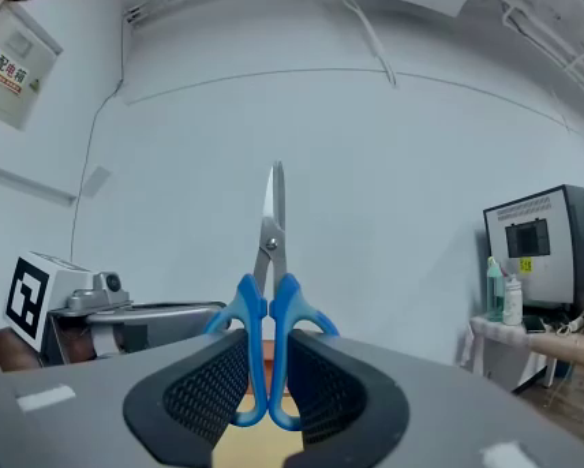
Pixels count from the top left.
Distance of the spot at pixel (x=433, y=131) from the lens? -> Somewhere near 974 millimetres.
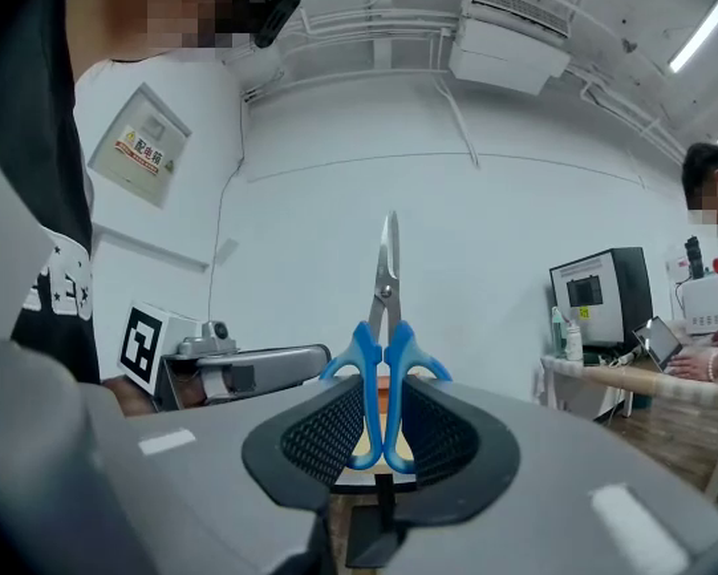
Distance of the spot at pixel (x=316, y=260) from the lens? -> Somewhere near 1163 millimetres.
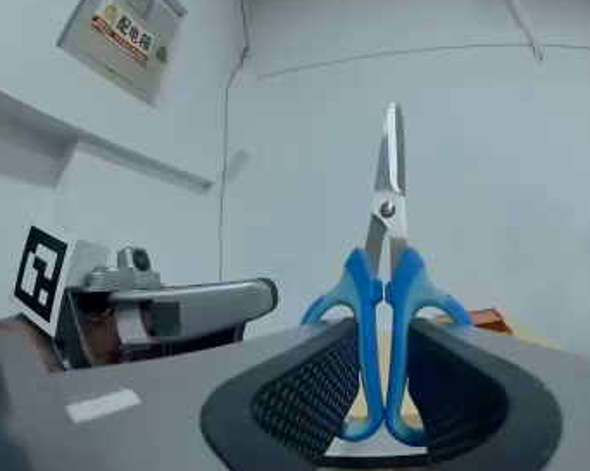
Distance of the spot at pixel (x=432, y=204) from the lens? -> Somewhere near 1031 millimetres.
